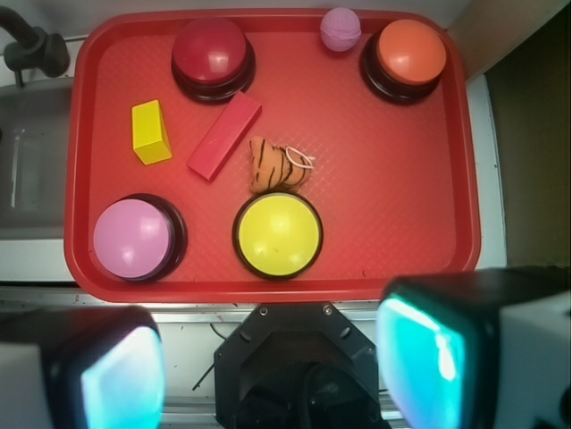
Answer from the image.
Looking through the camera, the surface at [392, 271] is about 28 cm away.
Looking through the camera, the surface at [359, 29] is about 28 cm away.
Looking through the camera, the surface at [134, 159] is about 29 cm away.
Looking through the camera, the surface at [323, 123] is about 29 cm away.
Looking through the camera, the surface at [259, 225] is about 25 cm away.
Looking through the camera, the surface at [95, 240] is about 25 cm away.
